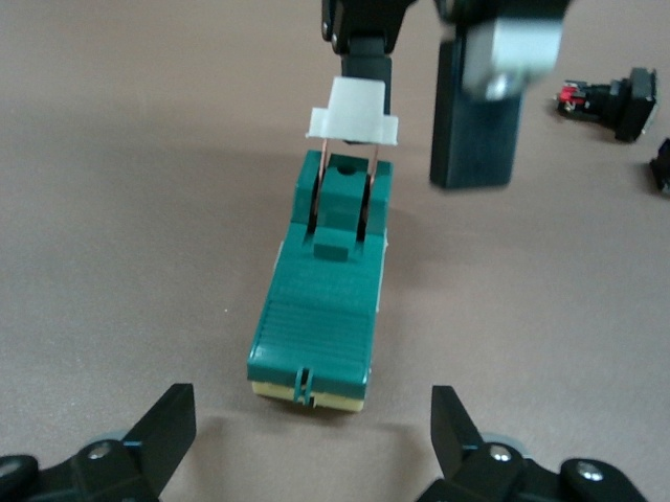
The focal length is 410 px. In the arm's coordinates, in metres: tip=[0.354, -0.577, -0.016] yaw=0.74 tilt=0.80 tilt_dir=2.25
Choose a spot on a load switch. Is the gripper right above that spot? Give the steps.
Load switch: pixel (319, 303)
Spot straight below the gripper: (312, 408)
Offset right in the image ~ 0.002 m
Offset up in the image ~ 0.028 m
Image right, in the arm's axes = (cos(yaw), sin(yaw)) = (cos(0.74), sin(0.74)) = (0.738, 0.674)
Image up, in the arm's axes = (-sin(yaw), cos(yaw)) = (-0.674, 0.738)
Move = offset right * image right + offset up * image up = 0.002 * (0.738, 0.674) + 0.028 * (-0.674, 0.738) = (-0.017, 0.022) m
Target = tip + move = (0.354, -0.577) + (-0.017, 0.022) = (0.337, -0.555) m
Length of the move = sqrt((-0.017)**2 + 0.022**2) = 0.028 m
Lined up (within 0.02 m)? 0.028 >= 0.02, so no
